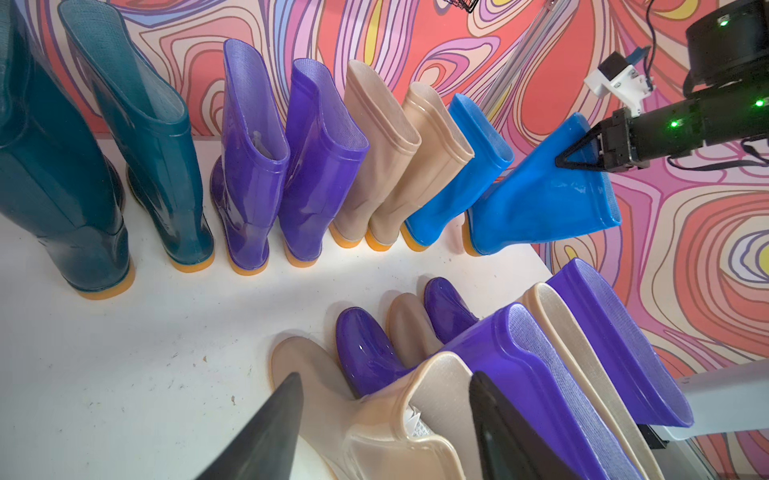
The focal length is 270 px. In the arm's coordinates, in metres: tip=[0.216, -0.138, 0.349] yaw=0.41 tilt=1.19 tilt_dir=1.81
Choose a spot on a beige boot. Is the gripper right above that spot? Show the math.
Beige boot: pixel (444, 152)
Going straight down, the gripper lands at: (282, 447)
Gap right in the image ≈ 0.126 m
Gap up in the image ≈ 0.307 m
Image right, in the arm's axes = (cos(yaw), sin(yaw)) = (cos(0.41), sin(0.41)) = (0.917, 0.399)
Image up, in the arm's axes = (-sin(yaw), cos(yaw)) = (-0.399, 0.917)
Move = gap right · image right + gap up · image up = 0.126 · (0.917, 0.399) + 0.307 · (-0.399, 0.917) = (-0.007, 0.332) m
Target = tip + move = (0.216, -0.138) + (-0.007, 0.332) = (0.209, 0.194) m
Length of the move = √((-0.007)² + 0.332²) = 0.332 m
Lined up (within 0.02 m)? 0.332 ≥ 0.02, so no
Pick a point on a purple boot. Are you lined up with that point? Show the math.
Purple boot: pixel (252, 164)
Going straight down, the gripper lands at: (282, 447)
Gap right in the image ≈ -0.093 m
Gap up in the image ≈ 0.180 m
Image right, in the arm's axes = (cos(yaw), sin(yaw)) = (cos(0.41), sin(0.41)) = (0.917, 0.399)
Image up, in the arm's axes = (-sin(yaw), cos(yaw)) = (-0.399, 0.917)
Move = gap right · image right + gap up · image up = -0.093 · (0.917, 0.399) + 0.180 · (-0.399, 0.917) = (-0.157, 0.128) m
Target = tip + move = (0.216, -0.138) + (-0.157, 0.128) = (0.059, -0.010) m
Length of the move = √((-0.157)² + 0.128²) = 0.203 m
Lined up (within 0.02 m)? 0.203 ≥ 0.02, so no
